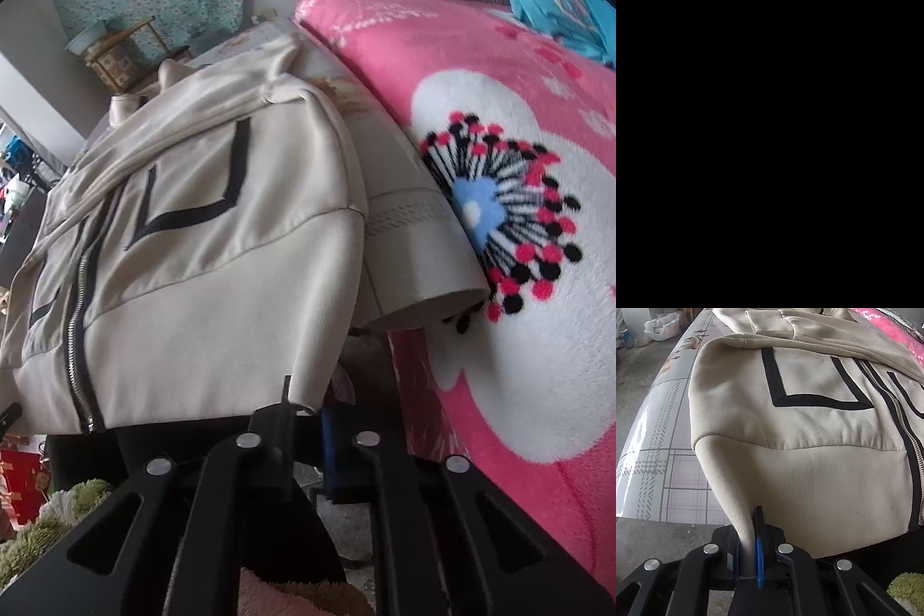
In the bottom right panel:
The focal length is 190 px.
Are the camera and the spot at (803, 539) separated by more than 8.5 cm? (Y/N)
Y
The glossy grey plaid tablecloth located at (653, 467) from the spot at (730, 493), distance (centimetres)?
approx. 7.9 cm
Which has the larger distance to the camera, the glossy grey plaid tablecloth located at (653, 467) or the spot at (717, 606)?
the spot at (717, 606)
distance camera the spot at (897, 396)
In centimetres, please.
approx. 23.9 cm
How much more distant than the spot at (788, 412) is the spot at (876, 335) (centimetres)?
approx. 16.8 cm
